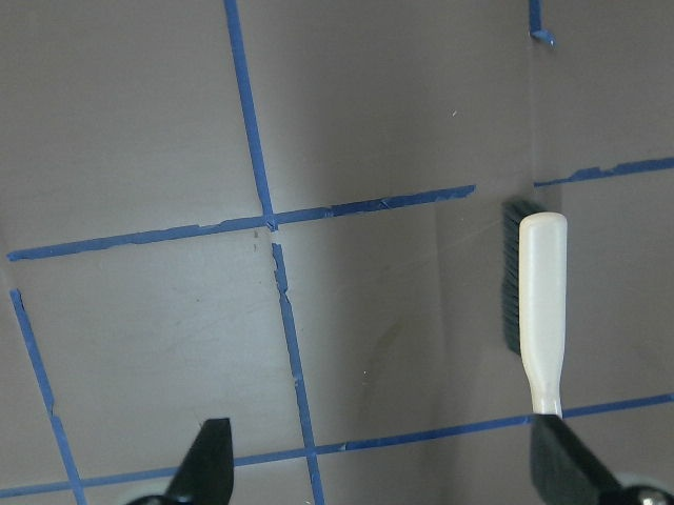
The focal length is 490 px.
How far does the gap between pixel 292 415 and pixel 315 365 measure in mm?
59

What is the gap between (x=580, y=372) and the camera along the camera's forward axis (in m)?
0.487

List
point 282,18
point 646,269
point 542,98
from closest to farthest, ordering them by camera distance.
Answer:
1. point 282,18
2. point 542,98
3. point 646,269

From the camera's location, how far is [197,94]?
15.93 inches

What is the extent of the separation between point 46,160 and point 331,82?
0.247 metres

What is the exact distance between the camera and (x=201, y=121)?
0.411m

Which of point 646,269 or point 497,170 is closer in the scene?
point 497,170

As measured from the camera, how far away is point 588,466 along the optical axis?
0.374ft

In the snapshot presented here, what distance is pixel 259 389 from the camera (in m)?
0.481

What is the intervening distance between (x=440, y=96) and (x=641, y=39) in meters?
0.174

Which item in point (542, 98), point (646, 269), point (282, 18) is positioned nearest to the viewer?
point (282, 18)

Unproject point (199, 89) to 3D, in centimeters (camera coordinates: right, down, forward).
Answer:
(-11.9, -13.4, 40.4)

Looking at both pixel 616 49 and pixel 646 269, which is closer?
pixel 616 49

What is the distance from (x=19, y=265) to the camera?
1.439 ft

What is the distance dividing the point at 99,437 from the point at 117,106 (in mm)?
319

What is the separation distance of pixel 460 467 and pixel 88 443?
37.7 centimetres

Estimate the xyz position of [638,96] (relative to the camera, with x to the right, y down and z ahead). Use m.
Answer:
(0.253, -0.135, 0.424)

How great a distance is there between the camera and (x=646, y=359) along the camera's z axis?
1.590 feet

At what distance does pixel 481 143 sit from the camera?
428 millimetres

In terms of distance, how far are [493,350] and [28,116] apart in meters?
0.460

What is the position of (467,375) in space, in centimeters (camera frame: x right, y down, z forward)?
(12.0, 12.0, 48.6)

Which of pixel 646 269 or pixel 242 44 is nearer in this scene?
pixel 242 44

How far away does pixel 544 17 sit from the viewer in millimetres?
401
